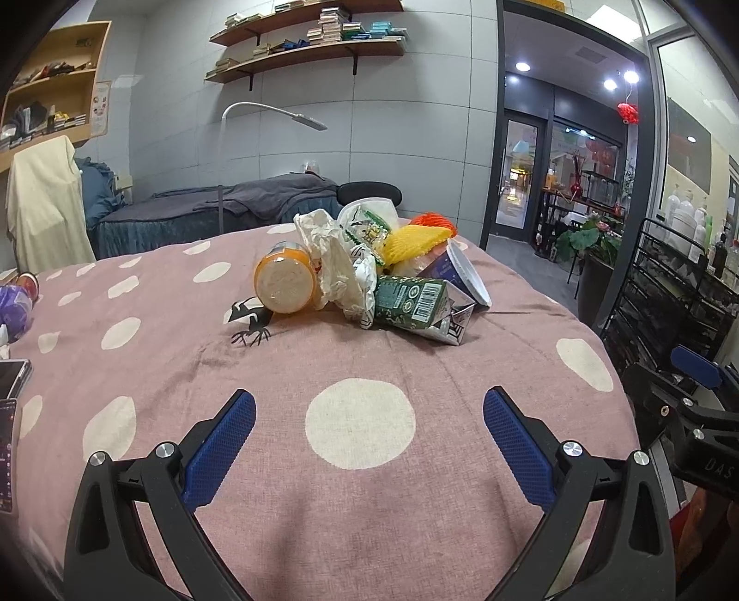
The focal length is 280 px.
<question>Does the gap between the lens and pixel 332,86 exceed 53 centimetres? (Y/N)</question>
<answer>Y</answer>
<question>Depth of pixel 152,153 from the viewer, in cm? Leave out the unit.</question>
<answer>163</answer>
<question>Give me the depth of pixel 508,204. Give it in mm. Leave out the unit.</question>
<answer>3888</answer>
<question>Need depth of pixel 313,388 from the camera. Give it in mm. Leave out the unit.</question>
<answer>189</answer>
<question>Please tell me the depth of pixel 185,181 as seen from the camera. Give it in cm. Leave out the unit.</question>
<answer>168</answer>
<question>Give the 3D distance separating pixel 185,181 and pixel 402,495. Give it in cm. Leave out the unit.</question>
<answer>238</answer>
